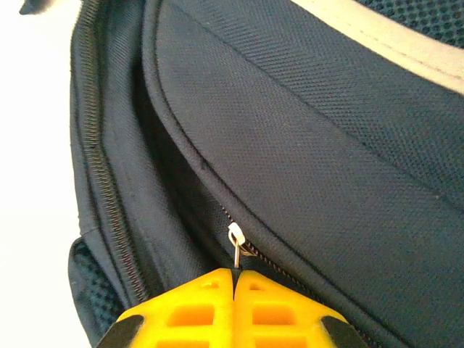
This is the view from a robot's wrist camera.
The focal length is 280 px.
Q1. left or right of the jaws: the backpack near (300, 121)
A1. right

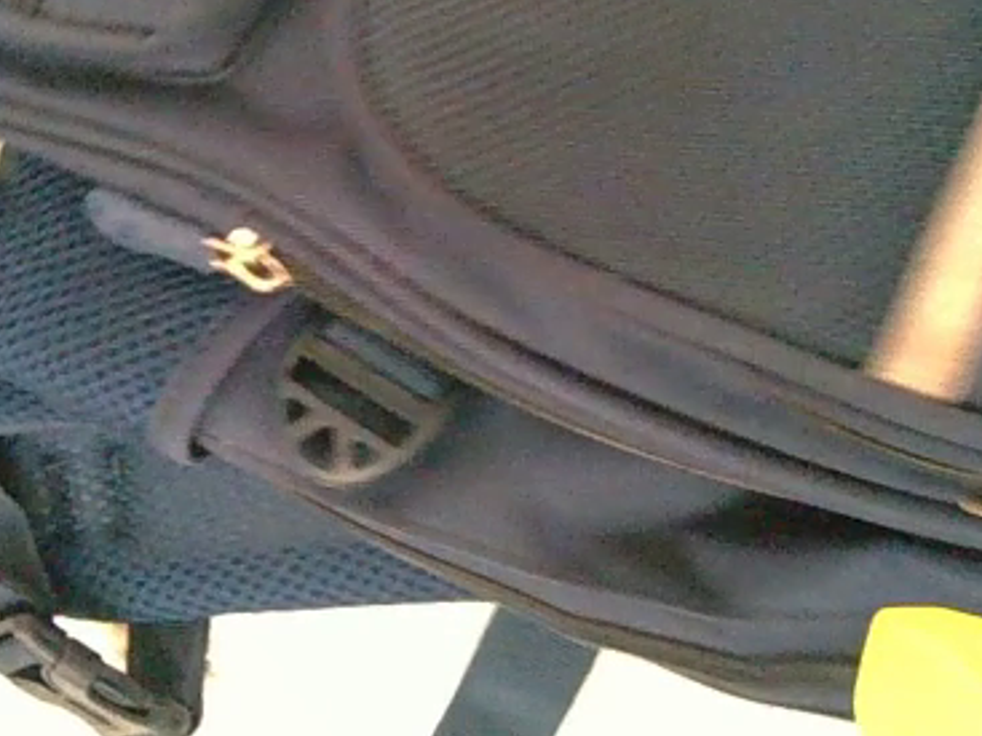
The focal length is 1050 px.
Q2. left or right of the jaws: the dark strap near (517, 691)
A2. right

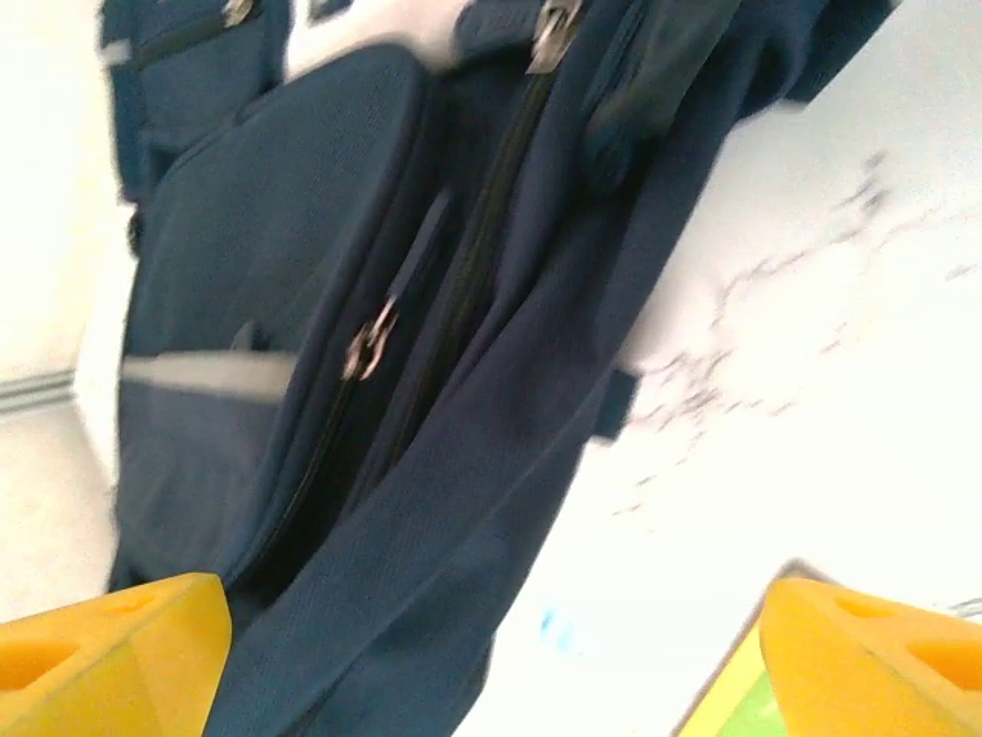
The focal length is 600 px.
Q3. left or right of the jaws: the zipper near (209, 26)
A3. left

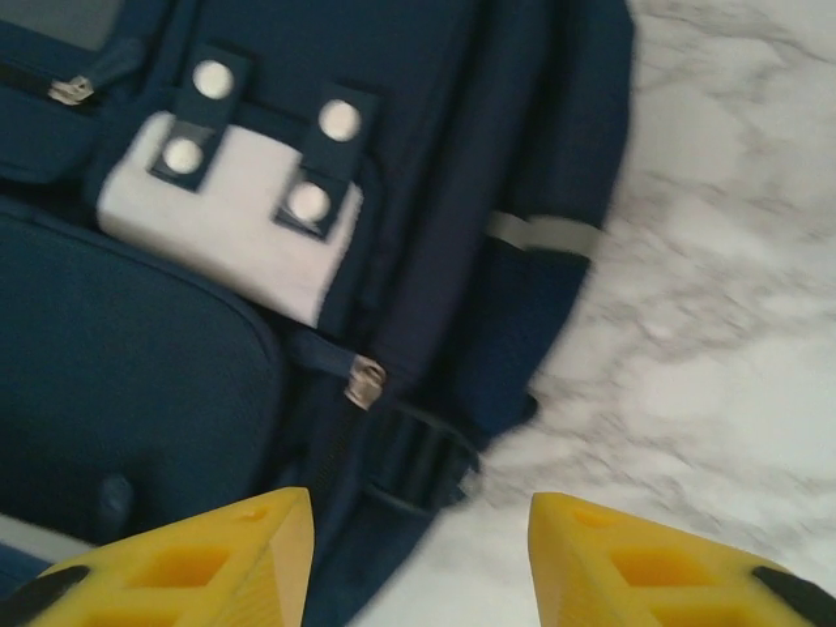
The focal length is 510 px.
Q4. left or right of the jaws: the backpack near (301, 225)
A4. left

